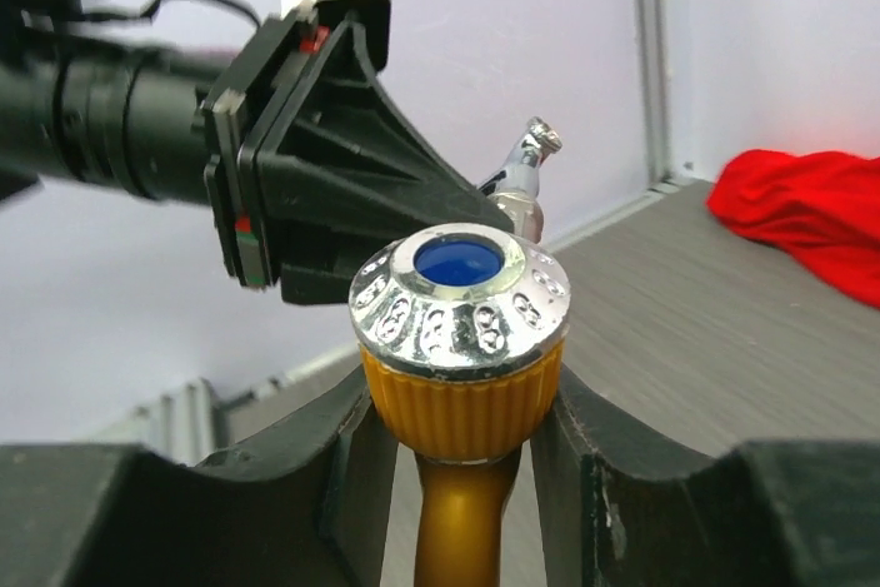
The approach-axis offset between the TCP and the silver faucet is 8.7 cm.
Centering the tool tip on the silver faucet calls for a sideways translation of 1.9 cm right.
